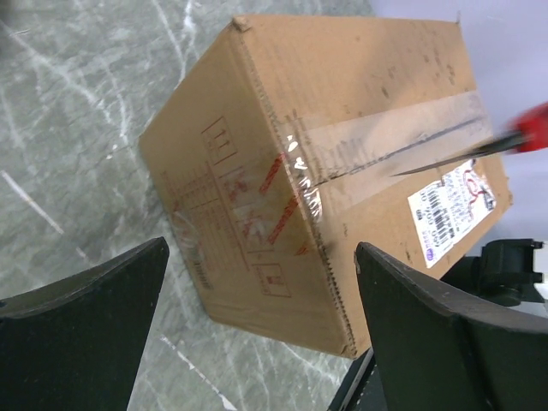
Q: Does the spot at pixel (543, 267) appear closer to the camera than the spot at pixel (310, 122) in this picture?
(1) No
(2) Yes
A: (1) No
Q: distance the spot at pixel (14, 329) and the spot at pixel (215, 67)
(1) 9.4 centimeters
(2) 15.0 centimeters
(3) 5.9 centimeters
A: (2) 15.0 centimeters
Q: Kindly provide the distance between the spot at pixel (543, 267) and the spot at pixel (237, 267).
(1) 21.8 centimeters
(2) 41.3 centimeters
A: (2) 41.3 centimeters
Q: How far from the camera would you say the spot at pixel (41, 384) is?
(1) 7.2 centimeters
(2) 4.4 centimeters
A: (1) 7.2 centimeters
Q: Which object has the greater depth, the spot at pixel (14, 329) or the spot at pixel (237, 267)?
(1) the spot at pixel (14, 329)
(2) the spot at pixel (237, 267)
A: (2) the spot at pixel (237, 267)
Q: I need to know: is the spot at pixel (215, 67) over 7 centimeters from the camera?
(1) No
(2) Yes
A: (2) Yes
